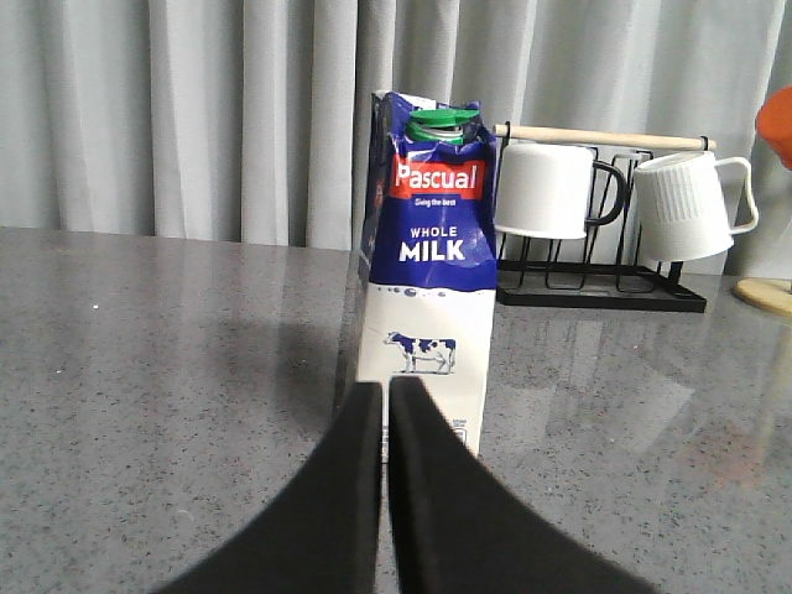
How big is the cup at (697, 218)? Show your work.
Real size ~ 10.3 cm
Opposite edges: (691, 153), (702, 256)
Apparent size = sqrt((702 - 691)**2 + (256 - 153)**2) = 104 px
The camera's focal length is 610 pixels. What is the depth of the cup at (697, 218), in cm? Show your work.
Distance from the camera = focal length * real size / apparent size = 610 * 10.3 / 104 = 60.4 cm
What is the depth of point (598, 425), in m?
0.40
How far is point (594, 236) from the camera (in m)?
0.73
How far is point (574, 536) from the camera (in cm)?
29.7
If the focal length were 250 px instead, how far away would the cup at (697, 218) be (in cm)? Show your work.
Distance from the camera = focal length * real size / apparent size = 250 * 10.3 / 104 = 24.8 cm
